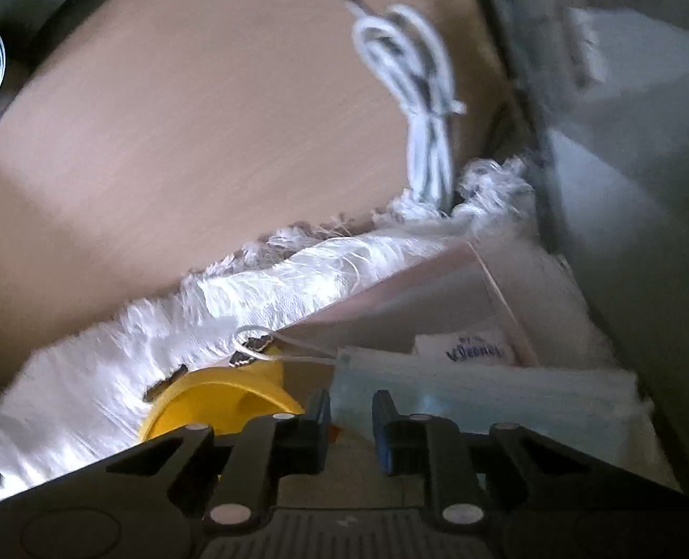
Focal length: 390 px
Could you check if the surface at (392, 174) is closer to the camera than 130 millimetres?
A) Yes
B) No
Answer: B
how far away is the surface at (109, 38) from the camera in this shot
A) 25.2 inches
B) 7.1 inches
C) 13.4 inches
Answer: B
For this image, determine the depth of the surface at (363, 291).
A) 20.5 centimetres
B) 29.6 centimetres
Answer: A
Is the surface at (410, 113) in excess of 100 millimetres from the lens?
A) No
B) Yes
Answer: B
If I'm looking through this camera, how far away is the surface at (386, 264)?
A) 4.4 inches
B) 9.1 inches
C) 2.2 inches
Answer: B
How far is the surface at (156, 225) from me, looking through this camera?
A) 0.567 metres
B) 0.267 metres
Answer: B
